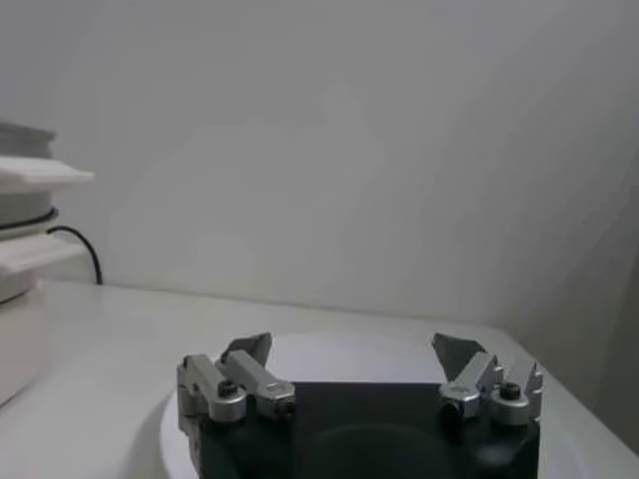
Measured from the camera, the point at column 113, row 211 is 65.8 centimetres away.
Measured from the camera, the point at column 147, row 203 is 65.4 centimetres away.
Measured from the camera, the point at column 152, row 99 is 63.4 centimetres away.
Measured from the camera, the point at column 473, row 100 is 61.2 centimetres away.
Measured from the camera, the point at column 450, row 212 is 64.3 centimetres away.
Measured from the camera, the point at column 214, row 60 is 61.9 centimetres away.
